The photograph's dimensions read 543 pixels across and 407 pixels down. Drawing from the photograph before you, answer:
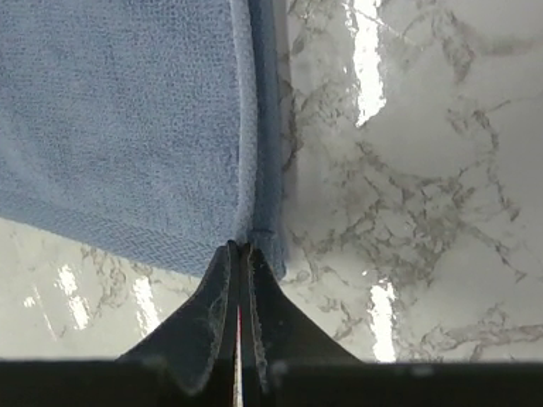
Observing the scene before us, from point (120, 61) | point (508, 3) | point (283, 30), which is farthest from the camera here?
point (120, 61)

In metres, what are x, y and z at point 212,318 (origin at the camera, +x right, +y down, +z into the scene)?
(-0.010, 0.020, 0.096)

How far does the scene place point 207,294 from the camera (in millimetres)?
109

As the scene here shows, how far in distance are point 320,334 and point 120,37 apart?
10.1 cm

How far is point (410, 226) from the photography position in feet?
0.450

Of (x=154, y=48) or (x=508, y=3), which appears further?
(x=154, y=48)

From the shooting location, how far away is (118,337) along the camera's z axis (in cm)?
23.7

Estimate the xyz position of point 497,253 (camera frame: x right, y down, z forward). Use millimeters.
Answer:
(52, 11, 129)

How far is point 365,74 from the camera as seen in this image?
4.87 inches

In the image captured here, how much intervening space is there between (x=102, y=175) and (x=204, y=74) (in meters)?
0.061

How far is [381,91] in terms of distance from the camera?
12.4 cm

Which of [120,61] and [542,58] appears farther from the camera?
[120,61]

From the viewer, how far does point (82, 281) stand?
23.1 centimetres

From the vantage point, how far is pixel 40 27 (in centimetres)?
16.3

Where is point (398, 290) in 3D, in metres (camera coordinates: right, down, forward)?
(0.033, 0.023, 0.149)

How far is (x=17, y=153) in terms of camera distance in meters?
0.199

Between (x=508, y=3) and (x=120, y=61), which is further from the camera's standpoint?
(x=120, y=61)

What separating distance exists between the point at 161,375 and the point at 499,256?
108 millimetres

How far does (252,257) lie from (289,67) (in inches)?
1.85

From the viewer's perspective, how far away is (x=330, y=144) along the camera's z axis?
0.137 meters

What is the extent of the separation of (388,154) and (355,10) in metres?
0.034

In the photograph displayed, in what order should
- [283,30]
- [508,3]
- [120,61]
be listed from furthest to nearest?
[120,61] → [283,30] → [508,3]

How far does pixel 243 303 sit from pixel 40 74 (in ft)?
0.369
